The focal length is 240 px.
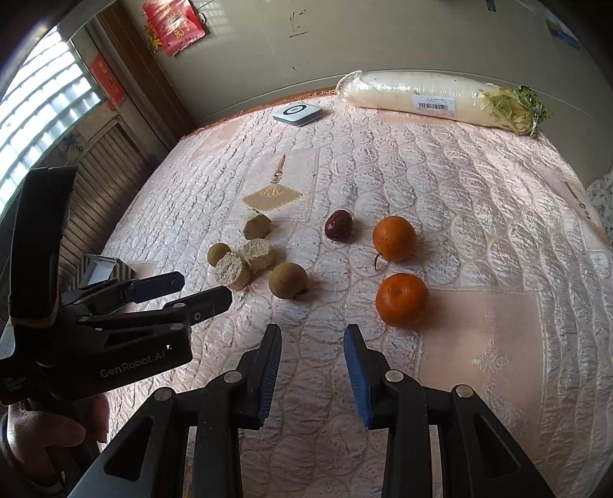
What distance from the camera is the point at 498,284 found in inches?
5.22

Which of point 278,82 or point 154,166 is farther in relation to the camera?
point 154,166

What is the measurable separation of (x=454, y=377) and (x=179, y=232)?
1.085ft

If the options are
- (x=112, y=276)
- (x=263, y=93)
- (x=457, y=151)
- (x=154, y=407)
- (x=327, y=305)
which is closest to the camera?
(x=154, y=407)

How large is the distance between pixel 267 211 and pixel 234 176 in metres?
0.115

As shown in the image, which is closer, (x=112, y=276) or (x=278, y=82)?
(x=112, y=276)

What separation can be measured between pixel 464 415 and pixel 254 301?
0.168 m

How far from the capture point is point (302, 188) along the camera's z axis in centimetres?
24.6

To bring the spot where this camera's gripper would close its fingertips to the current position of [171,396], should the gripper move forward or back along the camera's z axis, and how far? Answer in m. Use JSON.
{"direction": "back", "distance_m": 0.066}

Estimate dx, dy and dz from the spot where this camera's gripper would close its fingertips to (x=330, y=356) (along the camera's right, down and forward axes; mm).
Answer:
(13, 20, 21)

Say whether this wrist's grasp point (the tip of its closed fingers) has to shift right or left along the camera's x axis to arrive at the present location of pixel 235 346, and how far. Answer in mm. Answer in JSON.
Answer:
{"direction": "left", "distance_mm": 59}

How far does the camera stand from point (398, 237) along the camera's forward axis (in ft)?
0.488

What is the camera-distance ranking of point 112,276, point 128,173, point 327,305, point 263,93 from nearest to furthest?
point 327,305 → point 112,276 → point 128,173 → point 263,93

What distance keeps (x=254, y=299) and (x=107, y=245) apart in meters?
0.446

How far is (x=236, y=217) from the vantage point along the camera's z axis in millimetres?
254

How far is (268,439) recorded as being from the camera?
0.426 ft

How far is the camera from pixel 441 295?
0.146 metres

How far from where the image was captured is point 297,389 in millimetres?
144

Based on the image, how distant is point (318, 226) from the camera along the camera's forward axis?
211 mm

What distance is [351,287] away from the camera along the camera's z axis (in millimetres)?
172

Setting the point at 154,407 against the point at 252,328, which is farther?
the point at 252,328

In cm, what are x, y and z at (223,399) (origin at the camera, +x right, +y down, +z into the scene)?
(-2.7, 4.2, 6.5)

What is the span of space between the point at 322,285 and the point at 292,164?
17.9cm

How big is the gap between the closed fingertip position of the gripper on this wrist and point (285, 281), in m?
0.051

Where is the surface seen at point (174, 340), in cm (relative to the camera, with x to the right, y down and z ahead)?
(-6.2, 3.2, 9.4)

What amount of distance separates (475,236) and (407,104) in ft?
0.748

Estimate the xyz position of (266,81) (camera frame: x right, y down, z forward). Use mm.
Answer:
(-126, -580, 536)
